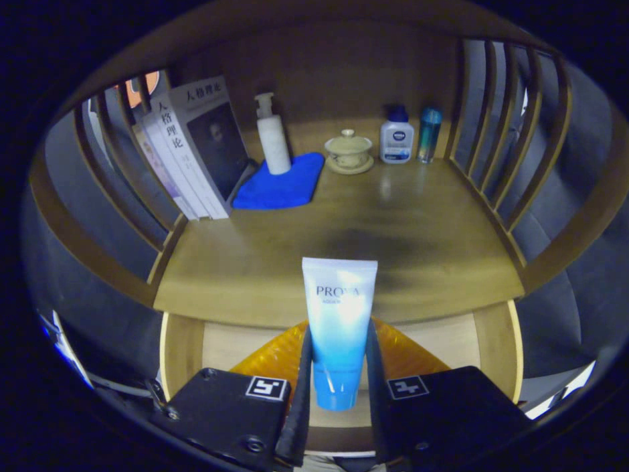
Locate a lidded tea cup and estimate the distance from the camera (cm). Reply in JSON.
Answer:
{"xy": [349, 152], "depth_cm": 31.5}

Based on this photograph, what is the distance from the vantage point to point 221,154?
0.311 m

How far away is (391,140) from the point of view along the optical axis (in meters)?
0.320

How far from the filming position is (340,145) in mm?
323

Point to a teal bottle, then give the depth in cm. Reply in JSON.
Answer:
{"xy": [429, 132], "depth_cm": 30.4}

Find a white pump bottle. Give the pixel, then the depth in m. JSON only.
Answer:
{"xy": [272, 137], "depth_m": 0.323}

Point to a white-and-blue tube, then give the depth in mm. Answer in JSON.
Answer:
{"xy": [338, 322], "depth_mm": 120}

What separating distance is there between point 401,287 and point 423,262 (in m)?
0.047

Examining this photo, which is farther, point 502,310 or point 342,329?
point 502,310

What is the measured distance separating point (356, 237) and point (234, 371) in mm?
227

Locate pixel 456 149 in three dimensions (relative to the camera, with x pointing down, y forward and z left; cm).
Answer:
(-20.1, 32.5, -27.3)

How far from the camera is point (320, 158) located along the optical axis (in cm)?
38.8

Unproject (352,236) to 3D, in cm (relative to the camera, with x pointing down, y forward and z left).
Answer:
(0.1, 27.2, -4.8)

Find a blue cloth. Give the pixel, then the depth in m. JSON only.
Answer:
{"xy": [281, 184], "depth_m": 0.349}

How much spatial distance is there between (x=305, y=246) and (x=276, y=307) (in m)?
0.096

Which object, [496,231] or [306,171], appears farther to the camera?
[306,171]

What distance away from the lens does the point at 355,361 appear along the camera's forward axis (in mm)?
119

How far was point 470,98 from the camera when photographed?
0.221 metres

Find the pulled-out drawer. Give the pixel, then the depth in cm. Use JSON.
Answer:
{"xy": [183, 348], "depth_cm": 24.9}

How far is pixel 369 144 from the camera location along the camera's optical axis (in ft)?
1.073

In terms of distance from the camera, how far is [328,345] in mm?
120

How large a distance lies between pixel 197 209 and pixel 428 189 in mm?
388
